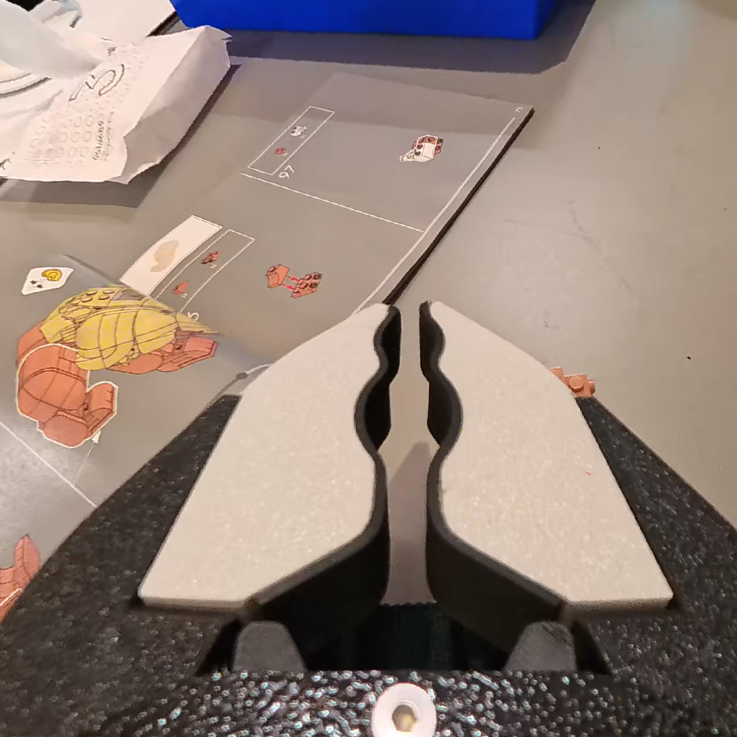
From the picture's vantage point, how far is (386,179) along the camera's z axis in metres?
0.25

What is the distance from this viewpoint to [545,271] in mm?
205

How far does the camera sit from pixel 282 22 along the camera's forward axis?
358 millimetres

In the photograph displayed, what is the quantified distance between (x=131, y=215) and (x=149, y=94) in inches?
2.72

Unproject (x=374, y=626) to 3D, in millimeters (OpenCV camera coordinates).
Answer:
(3, 74, 155)

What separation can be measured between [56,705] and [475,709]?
42 millimetres

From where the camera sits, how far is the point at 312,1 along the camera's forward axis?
332 mm

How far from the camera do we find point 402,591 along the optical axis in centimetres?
15.9

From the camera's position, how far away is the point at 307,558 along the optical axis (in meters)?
0.07

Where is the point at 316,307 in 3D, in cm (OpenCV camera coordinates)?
(-1.9, -2.4, 21.8)

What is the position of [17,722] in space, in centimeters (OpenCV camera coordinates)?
(-3.3, 3.4, 5.6)

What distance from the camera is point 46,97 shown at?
0.38 metres

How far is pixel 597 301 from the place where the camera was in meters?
0.19

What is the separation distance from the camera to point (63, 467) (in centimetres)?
18.1
